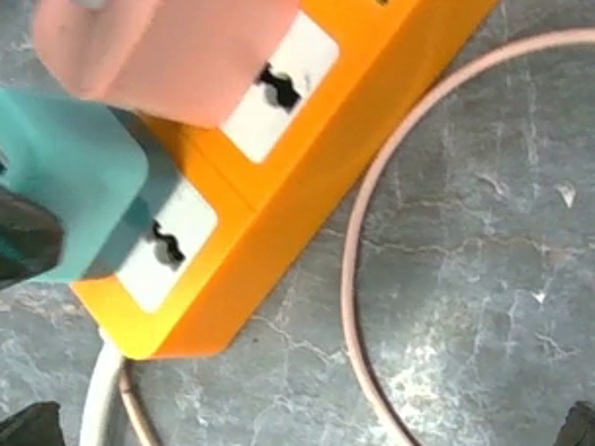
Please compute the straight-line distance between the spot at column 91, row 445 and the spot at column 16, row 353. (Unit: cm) 5.0
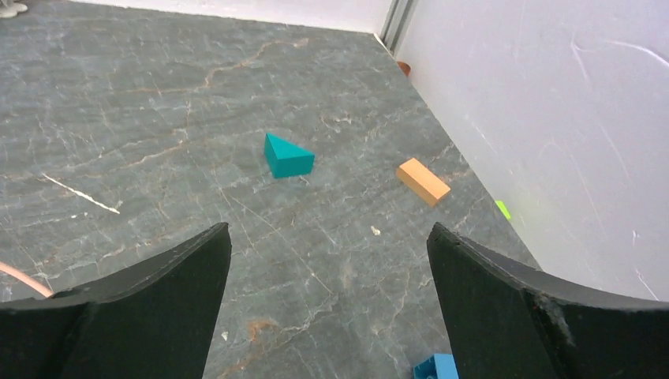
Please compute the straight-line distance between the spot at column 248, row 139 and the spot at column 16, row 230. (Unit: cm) 18.3
